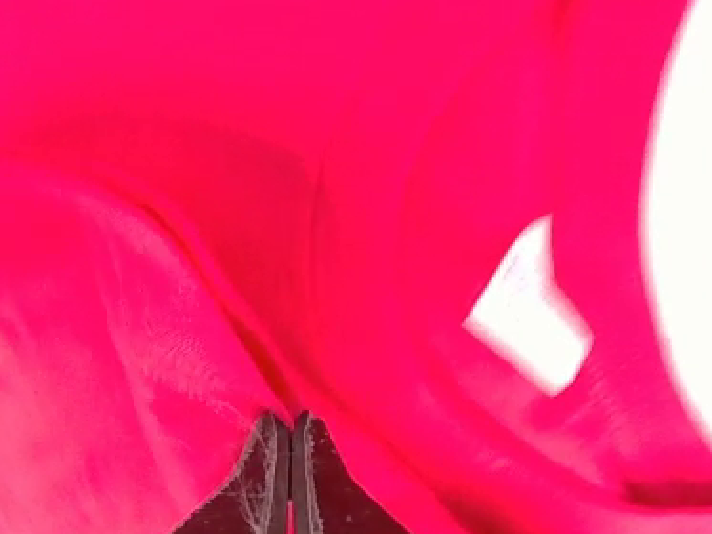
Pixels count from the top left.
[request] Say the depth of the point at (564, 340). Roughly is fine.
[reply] 0.19 m
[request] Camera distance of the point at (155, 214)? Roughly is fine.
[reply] 0.17 m
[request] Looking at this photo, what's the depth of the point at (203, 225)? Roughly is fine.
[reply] 0.18 m
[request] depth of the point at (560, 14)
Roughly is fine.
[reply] 0.17 m
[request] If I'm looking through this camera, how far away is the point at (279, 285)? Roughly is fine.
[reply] 0.18 m
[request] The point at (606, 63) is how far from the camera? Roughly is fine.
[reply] 0.17 m
